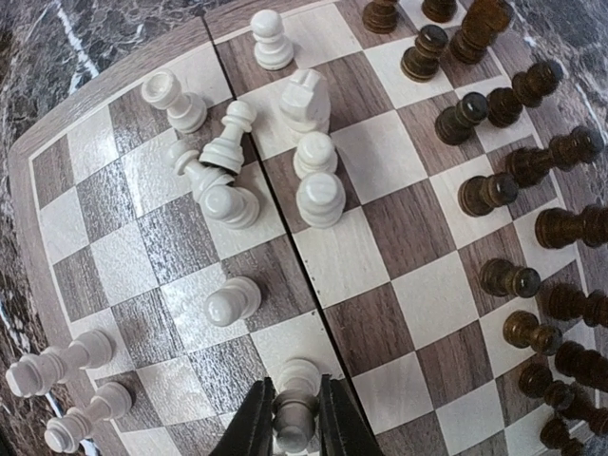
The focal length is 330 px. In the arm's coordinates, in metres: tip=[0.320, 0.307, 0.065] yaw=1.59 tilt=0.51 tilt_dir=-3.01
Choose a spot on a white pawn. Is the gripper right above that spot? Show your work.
White pawn: at (297, 380)
Going straight down, the gripper lands at: (296, 393)
Error right in the picture: about 0.000 m
Error up in the picture: about -0.002 m
Picture right, in the arm's axes = (cos(yaw), sin(yaw)) = (cos(1.59), sin(1.59)) = (-0.019, 1.000)
Picture up, in the arm's axes = (-sin(yaw), cos(yaw)) = (-1.000, -0.019)
Move = error right * picture right + error up * picture up = 0.000 * (-0.019, 1.000) + (-0.002) * (-1.000, -0.019) = (0.002, 0.000) m
Goal = tip + move = (0.320, 0.307) + (0.002, 0.000) = (0.322, 0.307) m
Distance to move = sqrt(0.002^2 + 0.000^2) = 0.002 m
Lined up (within 0.02 m)? 0.002 < 0.02, so yes
